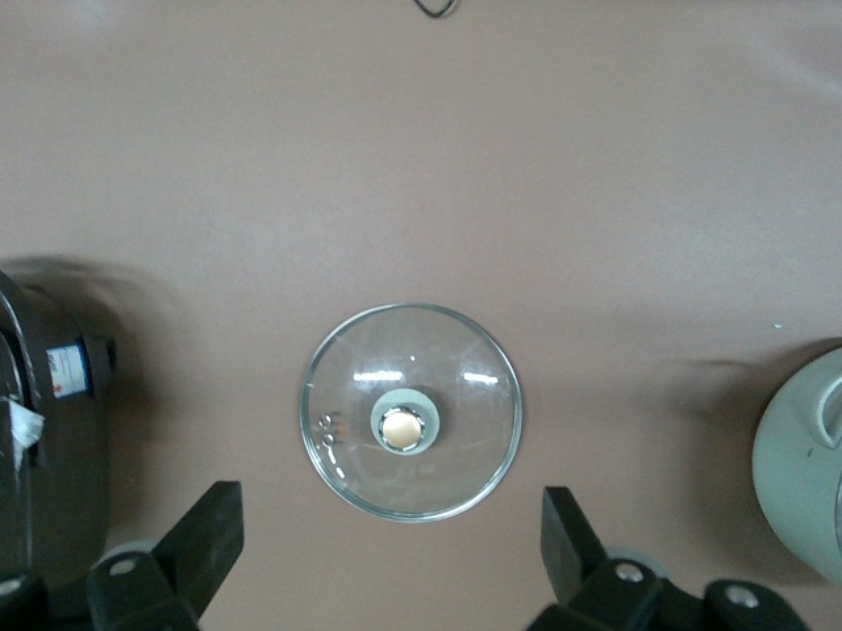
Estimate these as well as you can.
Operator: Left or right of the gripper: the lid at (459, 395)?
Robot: right
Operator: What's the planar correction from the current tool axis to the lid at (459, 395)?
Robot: 47 millimeters to the right, then 52 millimeters down
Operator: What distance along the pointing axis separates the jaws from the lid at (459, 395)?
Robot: about 385 millimeters
